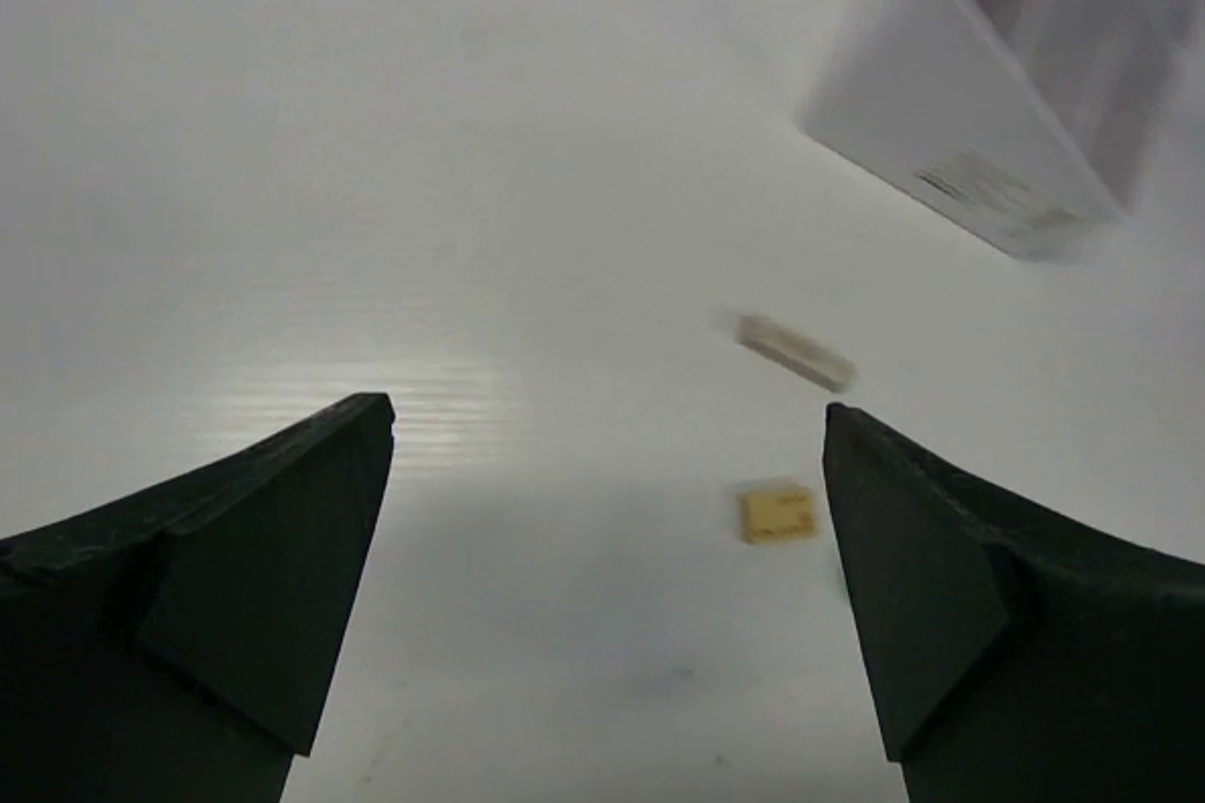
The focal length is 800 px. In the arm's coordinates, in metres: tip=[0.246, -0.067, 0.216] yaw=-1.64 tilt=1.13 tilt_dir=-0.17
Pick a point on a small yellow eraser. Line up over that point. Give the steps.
Small yellow eraser: at (777, 514)
Where the gripper would land: (513, 475)
Gap right in the picture ≈ 0.116 m
Gap up in the picture ≈ -0.014 m
Picture right, in the arm's axes = (cos(yaw), sin(yaw)) = (cos(-1.64), sin(-1.64)) = (-0.069, -0.998)
Picture up, in the arm's axes = (-sin(yaw), cos(yaw)) = (0.998, -0.069)
Move = gap right * picture right + gap up * picture up = 0.116 * (-0.069, -0.998) + (-0.014) * (0.998, -0.069) = (-0.022, -0.115) m
Goal = tip + move = (0.246, -0.067) + (-0.022, -0.115) = (0.224, -0.182) m
Distance to move = sqrt((-0.022)^2 + (-0.115)^2) = 0.117 m
Lined up to begin with (within 0.02 m)? 0.117 >= 0.02, so no
